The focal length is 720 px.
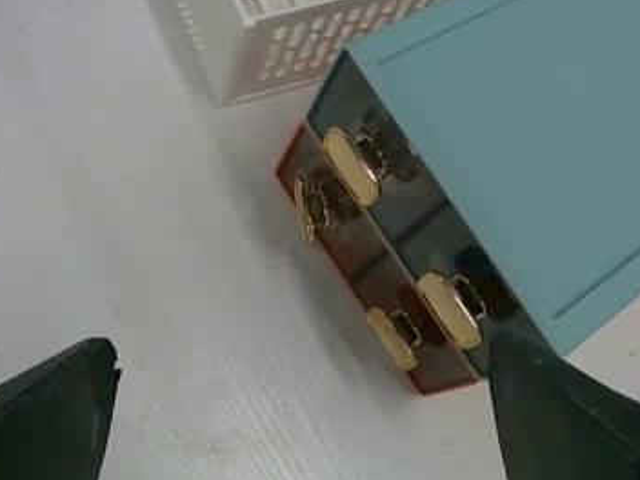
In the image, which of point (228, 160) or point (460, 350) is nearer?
point (460, 350)

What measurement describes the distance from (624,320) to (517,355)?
1.293ft

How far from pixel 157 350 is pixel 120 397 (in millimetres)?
31

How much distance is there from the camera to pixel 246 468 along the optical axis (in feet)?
1.268

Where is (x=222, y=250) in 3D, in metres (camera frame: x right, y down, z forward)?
(-0.057, 0.006, 0.422)

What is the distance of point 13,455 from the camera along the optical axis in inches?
3.99

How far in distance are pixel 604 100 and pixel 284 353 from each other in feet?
0.709

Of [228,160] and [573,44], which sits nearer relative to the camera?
[573,44]

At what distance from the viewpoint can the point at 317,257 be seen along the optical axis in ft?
1.432

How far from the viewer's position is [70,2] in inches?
17.49

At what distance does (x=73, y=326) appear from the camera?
38.5 cm

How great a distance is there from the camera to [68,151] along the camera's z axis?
415 millimetres

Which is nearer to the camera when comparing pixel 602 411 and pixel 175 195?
pixel 602 411

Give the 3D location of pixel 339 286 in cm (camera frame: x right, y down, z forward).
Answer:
(1.2, 2.8, 43.4)

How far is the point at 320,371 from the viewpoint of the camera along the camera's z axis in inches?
16.34

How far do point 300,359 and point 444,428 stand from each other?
0.316 feet

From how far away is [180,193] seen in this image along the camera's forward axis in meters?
0.425

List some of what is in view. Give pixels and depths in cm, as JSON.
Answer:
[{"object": "teal drawer box", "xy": [597, 128], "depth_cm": 33.7}]
